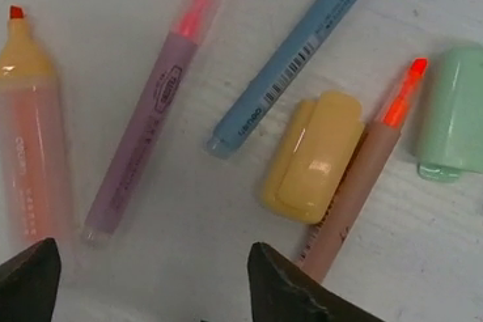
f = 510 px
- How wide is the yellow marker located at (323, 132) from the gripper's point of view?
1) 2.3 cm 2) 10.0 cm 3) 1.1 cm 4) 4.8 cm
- 1) 2.3 cm
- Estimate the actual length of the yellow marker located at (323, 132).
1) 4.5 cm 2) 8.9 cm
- 1) 4.5 cm
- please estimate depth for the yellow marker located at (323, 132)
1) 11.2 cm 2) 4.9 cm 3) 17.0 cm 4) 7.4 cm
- 3) 17.0 cm
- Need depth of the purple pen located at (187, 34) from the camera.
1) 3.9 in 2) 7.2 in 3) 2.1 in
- 2) 7.2 in
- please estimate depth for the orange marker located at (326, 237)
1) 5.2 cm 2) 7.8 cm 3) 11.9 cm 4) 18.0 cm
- 4) 18.0 cm
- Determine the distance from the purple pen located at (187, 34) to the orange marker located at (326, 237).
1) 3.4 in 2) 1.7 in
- 1) 3.4 in
